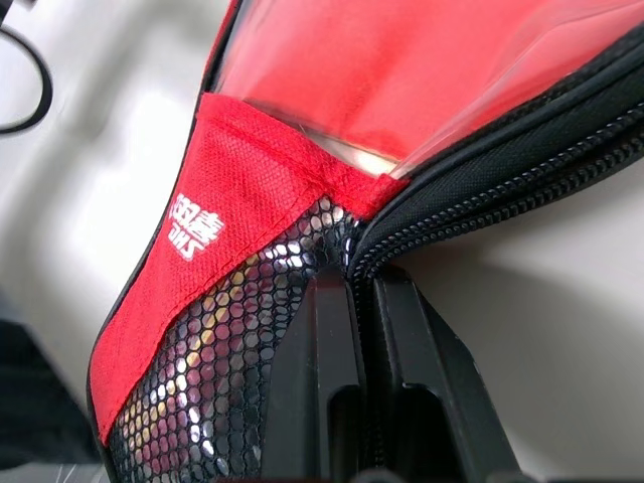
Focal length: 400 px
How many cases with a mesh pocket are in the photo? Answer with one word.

One

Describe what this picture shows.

Black gripper jaws are at the zipped edge of a red and black case with a clear window and a mesh pocket, on a white surface.

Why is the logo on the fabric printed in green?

The logo isn't green; it is printed in white.

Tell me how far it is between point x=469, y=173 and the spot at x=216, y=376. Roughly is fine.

0.08 m

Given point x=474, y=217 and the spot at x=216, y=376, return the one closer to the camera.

point x=474, y=217

